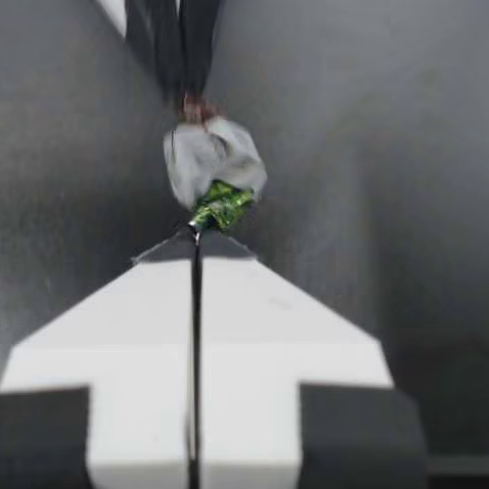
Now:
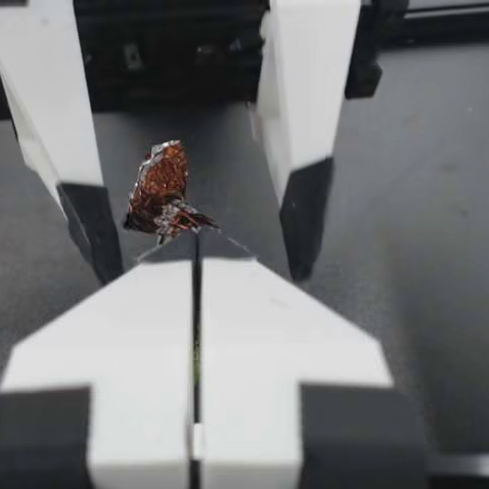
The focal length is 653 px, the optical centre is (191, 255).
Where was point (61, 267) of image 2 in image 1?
[40, 160]
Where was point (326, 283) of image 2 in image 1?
[299, 188]
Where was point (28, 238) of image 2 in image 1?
[5, 128]
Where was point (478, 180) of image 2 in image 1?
[453, 91]
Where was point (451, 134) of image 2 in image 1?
[432, 41]
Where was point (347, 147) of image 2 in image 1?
[329, 49]
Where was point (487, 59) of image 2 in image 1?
out of view
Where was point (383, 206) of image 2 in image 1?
[359, 113]
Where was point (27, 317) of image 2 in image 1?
[6, 209]
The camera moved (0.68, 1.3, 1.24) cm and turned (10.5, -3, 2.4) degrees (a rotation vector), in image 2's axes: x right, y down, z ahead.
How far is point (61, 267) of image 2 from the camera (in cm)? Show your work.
Same point in image 1: (40, 160)
Lens distortion: small
Without the rotation = (40, 160) rotated by (-10.5, 3, -2.4) degrees = (76, 286)
Parallax in y = 286 - 267 = 19 px
Pixels from centre = 286 - 255 = 31 px
Depth = (focal length * move down - pixels from centre * move ahead) / parallax = (653 * 1.3 - 31 * 1.24) / 19 = (848.9 - 38.44) / 19 = 810.46 / 19 = 42.7 cm
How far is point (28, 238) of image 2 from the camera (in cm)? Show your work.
Same point in image 1: (5, 128)
Lens distortion: small
Without the rotation = (5, 128) rotated by (-10.5, 3, -2.4) degrees = (42, 257)
Parallax in y = 257 - 238 = 19 px
Pixels from centre = 257 - 255 = 2 px
Depth = (focal length * move down - pixels from centre * move ahead) / parallax = (653 * 1.3 - 2 * 1.24) / 19 = (848.9 - 2.48) / 19 = 846.42 / 19 = 44.5 cm
